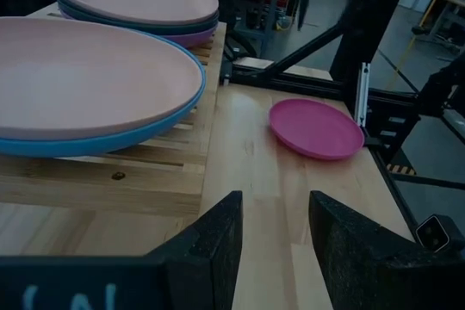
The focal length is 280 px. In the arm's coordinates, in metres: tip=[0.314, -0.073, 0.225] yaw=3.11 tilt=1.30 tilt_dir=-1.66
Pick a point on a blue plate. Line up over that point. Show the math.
Blue plate: pixel (101, 145)
Spot straight below the gripper: below the picture
Gap right in the picture ≈ -0.094 m
Gap up in the picture ≈ 0.052 m
Picture right, in the arm's axes = (cos(yaw), sin(yaw)) = (cos(3.11), sin(3.11)) = (-1.000, 0.032)
Picture up, in the arm's axes = (-sin(yaw), cos(yaw)) = (-0.032, -1.000)
Move = gap right × picture right + gap up × picture up = -0.094 × (-1.000, 0.032) + 0.052 × (-0.032, -1.000) = (0.092, -0.055) m
Goal = tip + move = (0.314, -0.073) + (0.092, -0.055) = (0.406, -0.128) m
Distance to move = √(0.092² + (-0.055)²) = 0.107 m
Lined up before moving (within 0.02 m)? 0.107 ≥ 0.02, so no
